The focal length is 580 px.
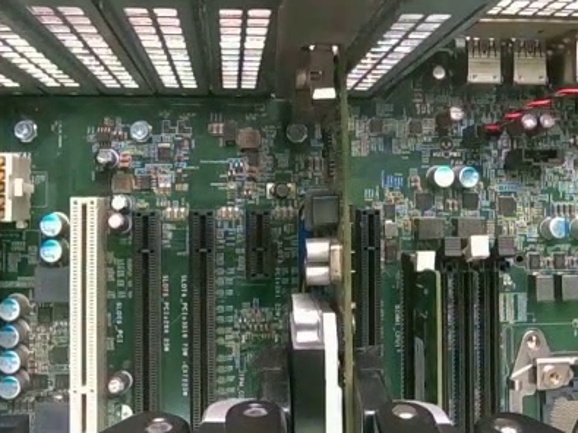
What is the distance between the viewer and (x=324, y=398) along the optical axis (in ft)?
0.456

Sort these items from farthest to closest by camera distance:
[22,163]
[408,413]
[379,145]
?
[379,145]
[22,163]
[408,413]

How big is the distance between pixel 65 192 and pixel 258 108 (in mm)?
78

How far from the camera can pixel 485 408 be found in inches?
8.85

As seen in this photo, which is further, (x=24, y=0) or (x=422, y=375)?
(x=422, y=375)

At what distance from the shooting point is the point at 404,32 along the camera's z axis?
14.1 centimetres

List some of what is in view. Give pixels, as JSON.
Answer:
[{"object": "gpu", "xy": [315, 344]}]

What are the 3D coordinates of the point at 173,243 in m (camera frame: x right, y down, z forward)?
(-0.043, 0.010, 0.215)

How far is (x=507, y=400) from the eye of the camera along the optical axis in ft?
0.746

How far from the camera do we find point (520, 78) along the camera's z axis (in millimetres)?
213

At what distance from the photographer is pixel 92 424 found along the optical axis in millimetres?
202

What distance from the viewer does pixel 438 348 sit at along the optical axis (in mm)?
198

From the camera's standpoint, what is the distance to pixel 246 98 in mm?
218

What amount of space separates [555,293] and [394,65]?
11.5cm

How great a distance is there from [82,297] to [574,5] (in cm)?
19.0

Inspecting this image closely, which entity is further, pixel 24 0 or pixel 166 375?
pixel 166 375

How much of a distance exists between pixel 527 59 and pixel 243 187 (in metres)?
0.117

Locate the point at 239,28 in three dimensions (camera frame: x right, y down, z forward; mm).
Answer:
(-12, -45, 136)
